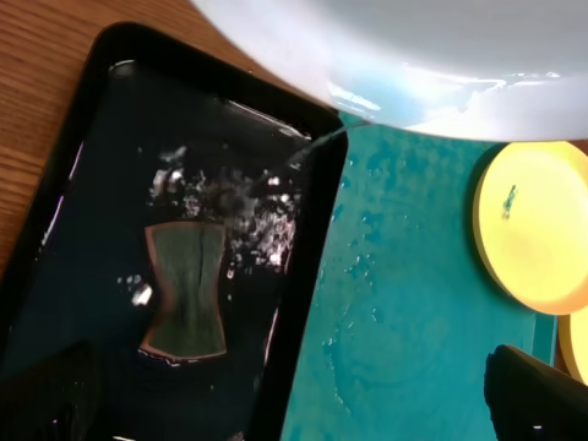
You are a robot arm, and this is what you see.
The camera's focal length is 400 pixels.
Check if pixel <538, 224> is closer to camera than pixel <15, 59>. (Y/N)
N.

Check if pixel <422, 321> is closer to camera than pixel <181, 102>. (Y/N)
N.

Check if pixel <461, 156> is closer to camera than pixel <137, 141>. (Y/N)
N.

